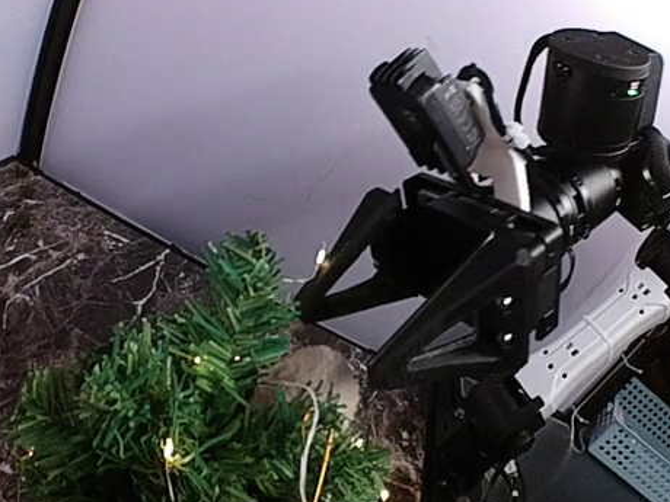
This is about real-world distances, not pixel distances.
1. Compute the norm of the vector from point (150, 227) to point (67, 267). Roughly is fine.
approx 22 centimeters
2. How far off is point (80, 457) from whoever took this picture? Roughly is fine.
17 centimeters, roughly.
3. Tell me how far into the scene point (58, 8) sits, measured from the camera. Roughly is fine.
Depth: 60 centimeters.
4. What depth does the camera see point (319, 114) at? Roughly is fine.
63 centimeters from the camera.
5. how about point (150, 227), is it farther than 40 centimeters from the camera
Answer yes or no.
Yes.
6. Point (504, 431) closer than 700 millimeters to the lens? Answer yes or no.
Yes.
